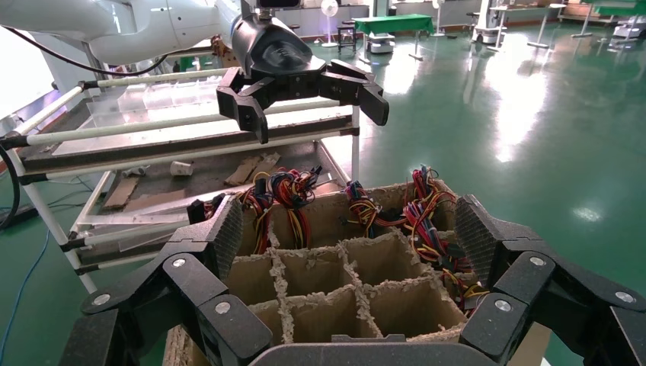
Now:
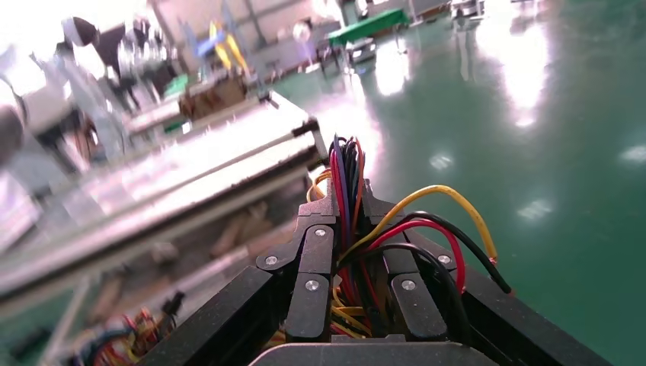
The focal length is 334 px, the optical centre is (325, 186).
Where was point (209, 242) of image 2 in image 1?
[222, 171]
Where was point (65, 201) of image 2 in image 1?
[111, 96]
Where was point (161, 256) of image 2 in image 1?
[178, 170]
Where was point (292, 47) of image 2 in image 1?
[315, 17]
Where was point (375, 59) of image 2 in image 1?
[390, 56]
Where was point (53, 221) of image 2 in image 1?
[101, 110]
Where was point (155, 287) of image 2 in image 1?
[171, 195]
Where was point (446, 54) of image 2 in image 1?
[456, 73]
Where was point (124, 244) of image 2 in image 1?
[182, 146]
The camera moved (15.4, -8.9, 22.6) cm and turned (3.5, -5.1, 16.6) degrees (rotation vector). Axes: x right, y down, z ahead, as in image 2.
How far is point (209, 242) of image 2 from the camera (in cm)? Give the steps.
Same point in image 1: (222, 171)
Lens distortion: small
Without the rotation = (222, 171) rotated by (-3.5, 5.1, -16.6) degrees = (256, 216)
Disparity in x = 256 - 209 = 47 px
Pixels from centre = 256 - 325 = -69 px
Depth = (focal length * move right - pixels from centre * move ahead) / disparity = (334 * 15.4 - (-69) * 22.6) / 47 = (5143.6 - (-1559.4)) / 47 = 6703 / 47 = 142.6 cm
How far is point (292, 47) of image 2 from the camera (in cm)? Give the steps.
Same point in image 1: (315, 17)
Lens distortion: small
Without the rotation = (315, 17) rotated by (-3.5, 5.1, -16.6) degrees = (301, 48)
Disparity in x = 301 - 292 = 9 px, too small to triangulate
Depth: about 584.8 cm
